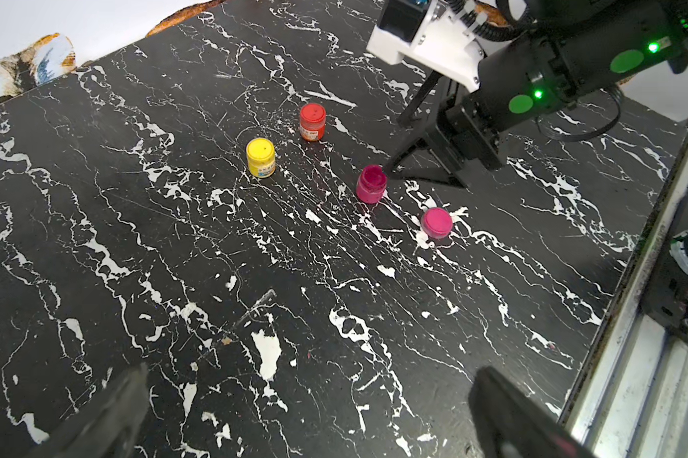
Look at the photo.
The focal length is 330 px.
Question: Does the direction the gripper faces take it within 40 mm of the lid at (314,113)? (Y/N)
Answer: Y

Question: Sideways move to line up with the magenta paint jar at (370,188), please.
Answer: I'd say 66 mm to the right.

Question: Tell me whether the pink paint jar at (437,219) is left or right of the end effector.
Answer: Hmm, right.

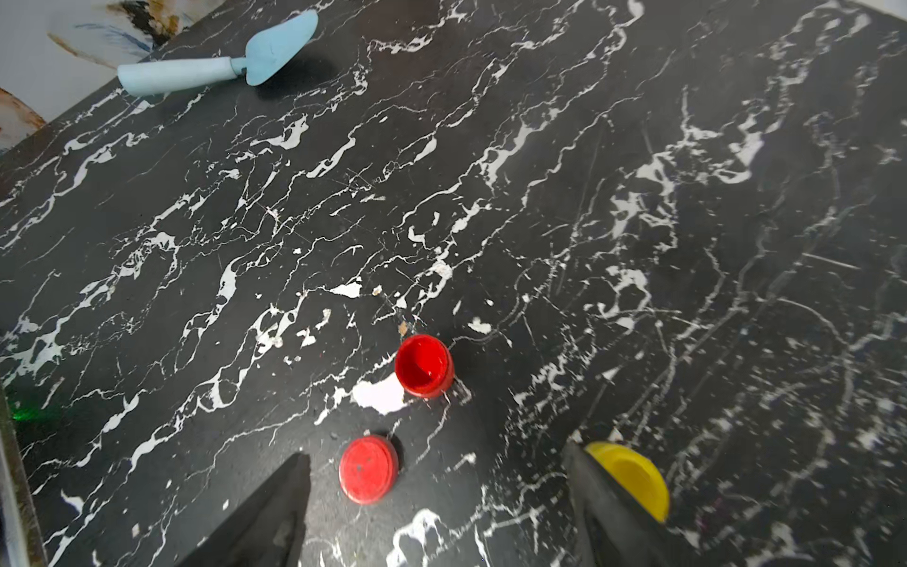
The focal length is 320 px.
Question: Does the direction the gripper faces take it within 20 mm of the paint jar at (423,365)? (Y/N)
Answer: N

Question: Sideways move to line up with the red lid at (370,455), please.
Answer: I'd say 42 mm to the left.

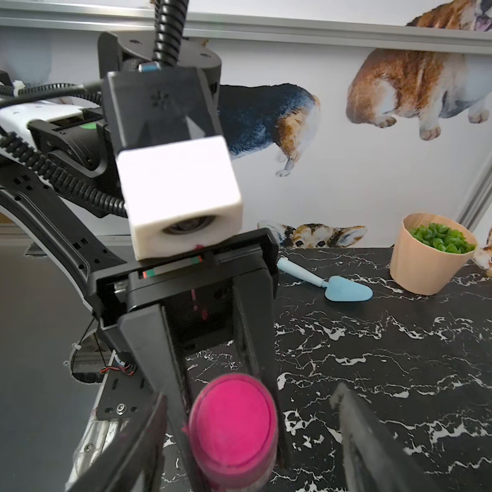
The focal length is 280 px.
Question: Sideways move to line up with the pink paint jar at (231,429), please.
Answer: I'd say 8 mm to the left.

